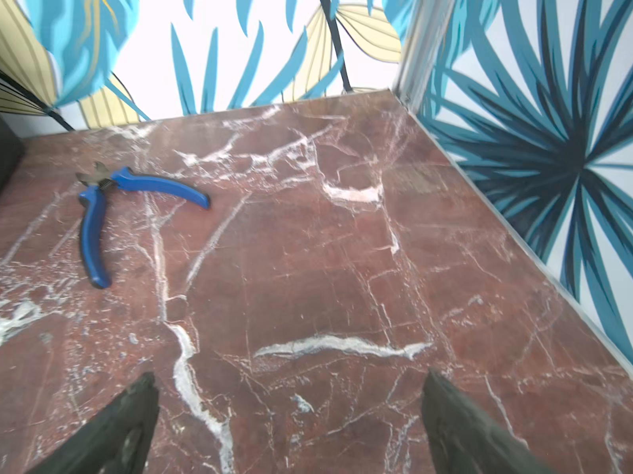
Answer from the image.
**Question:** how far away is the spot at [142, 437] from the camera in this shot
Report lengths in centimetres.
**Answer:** I'd estimate 8 centimetres.

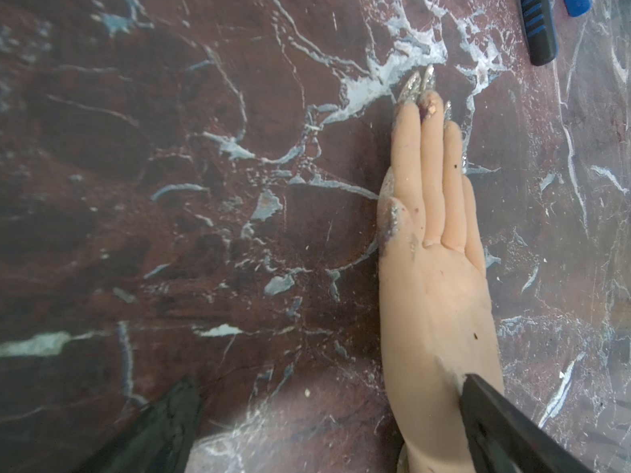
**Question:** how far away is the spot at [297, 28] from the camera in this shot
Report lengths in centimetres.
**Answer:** I'd estimate 12 centimetres.

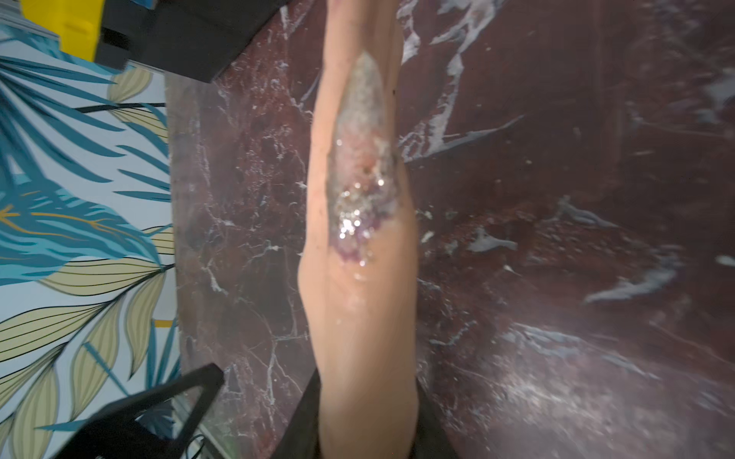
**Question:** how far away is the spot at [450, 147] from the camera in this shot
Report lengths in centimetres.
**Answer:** I'd estimate 17 centimetres.

